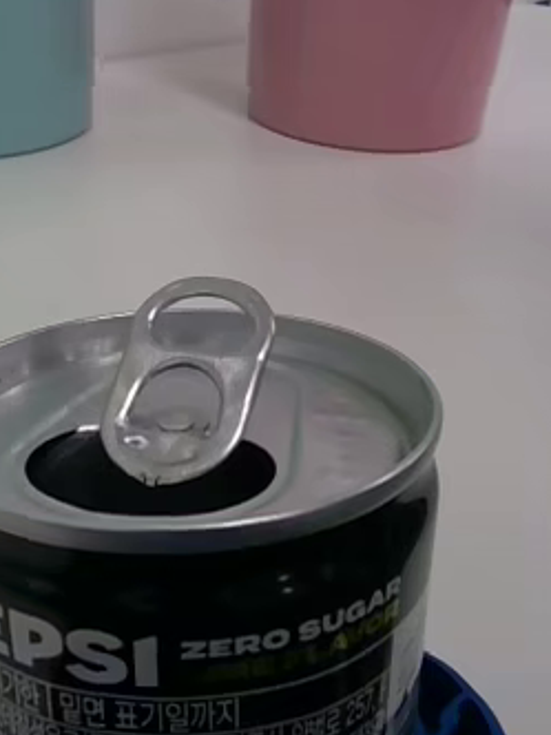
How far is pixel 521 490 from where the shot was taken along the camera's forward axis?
0.828 feet

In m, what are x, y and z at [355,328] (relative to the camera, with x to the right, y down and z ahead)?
(0.029, -0.014, 0.327)

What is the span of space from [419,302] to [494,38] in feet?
0.77

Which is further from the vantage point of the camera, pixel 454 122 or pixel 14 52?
pixel 454 122

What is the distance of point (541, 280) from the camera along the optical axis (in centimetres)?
37.5

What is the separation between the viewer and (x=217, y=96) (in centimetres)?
58.9

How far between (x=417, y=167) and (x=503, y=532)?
30.1 cm

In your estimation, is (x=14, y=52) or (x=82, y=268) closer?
(x=82, y=268)

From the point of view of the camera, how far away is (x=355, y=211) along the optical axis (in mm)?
431

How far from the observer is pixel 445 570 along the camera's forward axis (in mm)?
223

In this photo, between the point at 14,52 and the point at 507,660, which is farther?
the point at 14,52

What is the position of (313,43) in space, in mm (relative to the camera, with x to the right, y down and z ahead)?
(20, -181, 488)

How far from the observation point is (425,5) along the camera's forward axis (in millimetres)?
469

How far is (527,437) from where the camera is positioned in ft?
0.90

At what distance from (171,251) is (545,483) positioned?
0.626ft

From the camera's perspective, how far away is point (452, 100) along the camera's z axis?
0.51 m

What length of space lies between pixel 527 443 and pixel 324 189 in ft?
0.72

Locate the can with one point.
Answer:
(180, 636)
